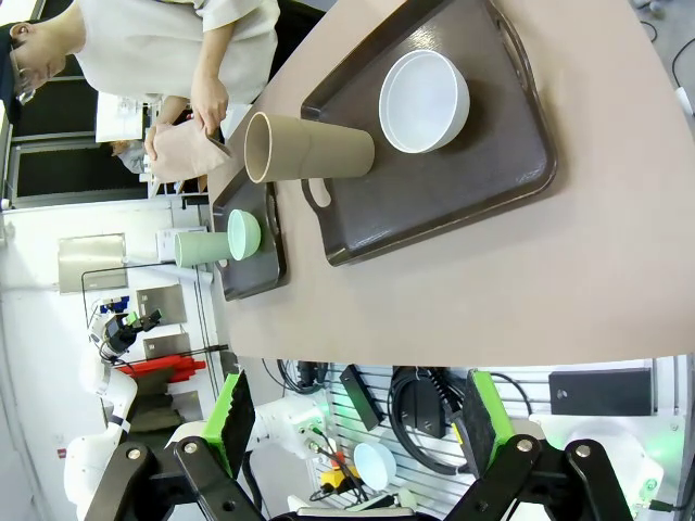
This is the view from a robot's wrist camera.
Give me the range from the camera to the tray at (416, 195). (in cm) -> 47.7
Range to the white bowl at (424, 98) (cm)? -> 42.7
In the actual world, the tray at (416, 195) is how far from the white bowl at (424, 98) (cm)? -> 12.1
